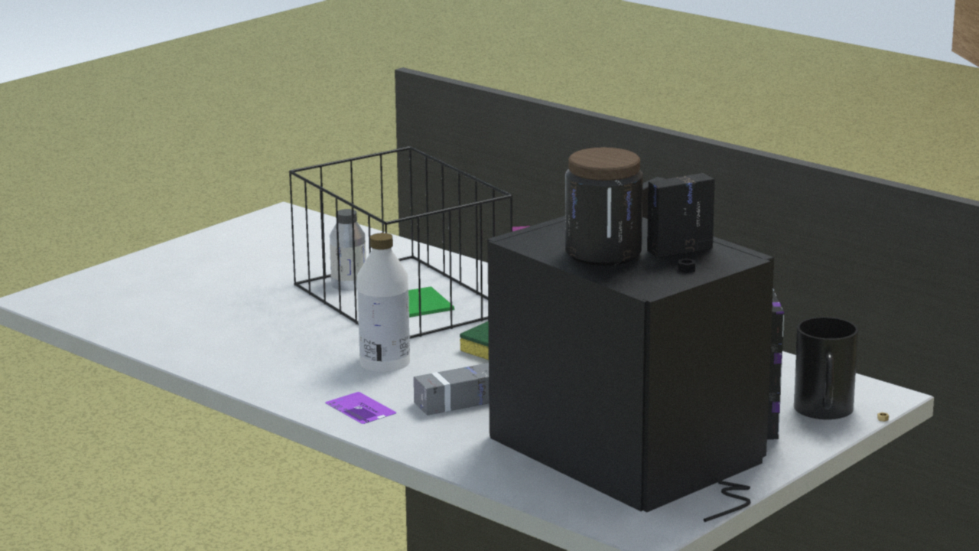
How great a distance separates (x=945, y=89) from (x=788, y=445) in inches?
189.03

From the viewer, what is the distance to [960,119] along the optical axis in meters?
6.912

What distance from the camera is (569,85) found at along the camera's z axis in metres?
7.324

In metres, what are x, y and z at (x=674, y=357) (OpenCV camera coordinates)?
(0.209, 0.092, 2.439)

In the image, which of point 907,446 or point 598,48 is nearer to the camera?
point 907,446

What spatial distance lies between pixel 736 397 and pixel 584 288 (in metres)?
0.231

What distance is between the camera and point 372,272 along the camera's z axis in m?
2.829

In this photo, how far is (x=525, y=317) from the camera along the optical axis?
8.399ft

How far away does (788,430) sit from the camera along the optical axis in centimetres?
268.4

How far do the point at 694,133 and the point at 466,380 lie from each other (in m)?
4.143

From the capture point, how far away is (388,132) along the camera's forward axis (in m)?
6.829

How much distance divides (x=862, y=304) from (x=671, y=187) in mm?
754

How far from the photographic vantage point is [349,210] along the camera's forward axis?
3140mm

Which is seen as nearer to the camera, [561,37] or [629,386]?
[629,386]

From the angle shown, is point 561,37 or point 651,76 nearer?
point 651,76

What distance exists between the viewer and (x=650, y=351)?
2.409 meters

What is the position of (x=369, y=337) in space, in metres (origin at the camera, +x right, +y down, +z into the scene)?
(-0.158, 0.082, 2.856)
